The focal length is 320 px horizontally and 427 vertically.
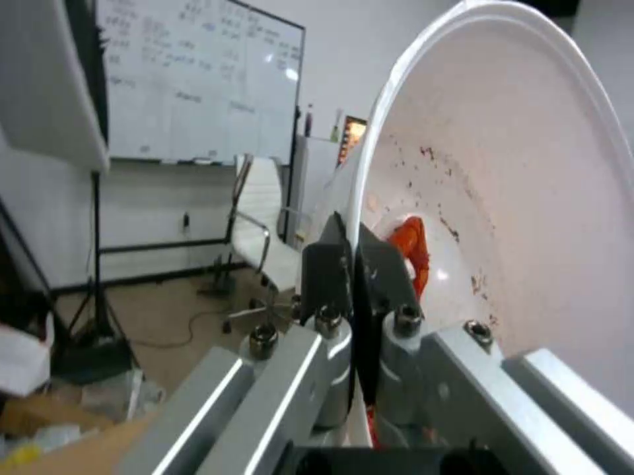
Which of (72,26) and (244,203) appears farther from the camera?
(244,203)

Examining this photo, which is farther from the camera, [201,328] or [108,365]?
[201,328]

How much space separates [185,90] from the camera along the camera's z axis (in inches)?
91.70

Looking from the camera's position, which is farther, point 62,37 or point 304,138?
point 304,138

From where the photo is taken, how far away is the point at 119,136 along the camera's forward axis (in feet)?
6.960

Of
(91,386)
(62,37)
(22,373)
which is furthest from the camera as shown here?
(91,386)

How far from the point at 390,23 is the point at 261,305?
2.665 metres

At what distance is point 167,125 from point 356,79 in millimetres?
1967

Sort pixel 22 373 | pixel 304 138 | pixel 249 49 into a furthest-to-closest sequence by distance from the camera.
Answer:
1. pixel 304 138
2. pixel 249 49
3. pixel 22 373

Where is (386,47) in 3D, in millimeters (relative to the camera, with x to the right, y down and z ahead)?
(770, -1616, 3539)

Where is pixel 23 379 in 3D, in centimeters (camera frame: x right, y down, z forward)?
(-121.4, 42.9, 131.6)

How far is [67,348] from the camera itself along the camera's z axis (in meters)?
1.718

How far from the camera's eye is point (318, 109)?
3204mm

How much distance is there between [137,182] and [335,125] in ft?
6.282

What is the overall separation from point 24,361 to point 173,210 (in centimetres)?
147.8

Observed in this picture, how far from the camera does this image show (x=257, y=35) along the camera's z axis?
8.466ft

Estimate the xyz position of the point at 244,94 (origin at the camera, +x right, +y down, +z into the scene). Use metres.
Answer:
(-0.591, -0.912, 2.639)

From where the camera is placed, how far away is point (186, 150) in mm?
2427

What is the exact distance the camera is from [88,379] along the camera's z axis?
157.8cm

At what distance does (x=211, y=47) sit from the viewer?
93.20 inches

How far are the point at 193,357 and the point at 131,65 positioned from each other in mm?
1482

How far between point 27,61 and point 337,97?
261.2 cm

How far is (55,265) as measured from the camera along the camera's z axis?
87.87 inches
